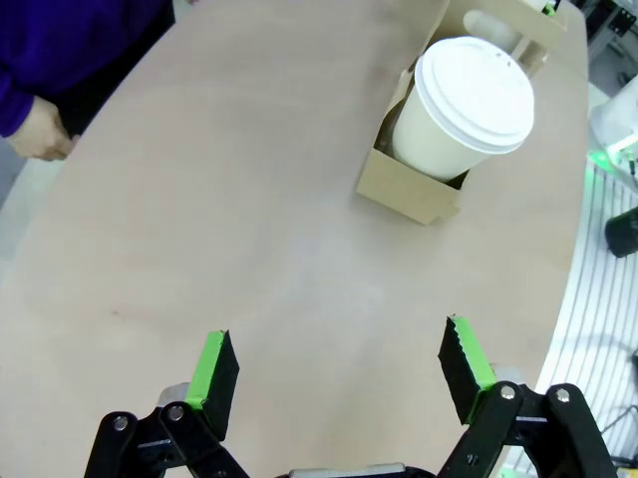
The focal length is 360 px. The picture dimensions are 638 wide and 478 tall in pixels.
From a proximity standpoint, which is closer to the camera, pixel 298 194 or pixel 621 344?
pixel 298 194

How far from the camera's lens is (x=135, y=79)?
40.8 cm

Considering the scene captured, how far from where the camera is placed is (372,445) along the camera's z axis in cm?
30.7

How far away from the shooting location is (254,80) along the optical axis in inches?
16.18

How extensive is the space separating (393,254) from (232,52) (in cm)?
33.2

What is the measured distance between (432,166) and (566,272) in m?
0.246

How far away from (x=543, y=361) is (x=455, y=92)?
1.018 ft

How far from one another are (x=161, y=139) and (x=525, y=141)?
45.5 cm

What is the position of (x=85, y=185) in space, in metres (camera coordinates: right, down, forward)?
(-0.277, -0.070, 0.364)

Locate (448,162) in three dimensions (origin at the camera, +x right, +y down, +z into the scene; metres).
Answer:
(0.097, -0.061, 0.254)

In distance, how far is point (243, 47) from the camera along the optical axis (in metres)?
0.426

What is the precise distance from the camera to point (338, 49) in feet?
1.413

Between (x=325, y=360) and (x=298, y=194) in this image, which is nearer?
(x=325, y=360)

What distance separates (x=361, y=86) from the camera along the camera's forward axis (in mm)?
414

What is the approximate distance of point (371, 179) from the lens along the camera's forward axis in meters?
0.334

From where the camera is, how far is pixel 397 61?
0.430 m

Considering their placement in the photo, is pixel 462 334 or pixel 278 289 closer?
pixel 462 334

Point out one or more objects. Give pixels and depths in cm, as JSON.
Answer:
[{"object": "short cup", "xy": [464, 105], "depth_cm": 20.1}]
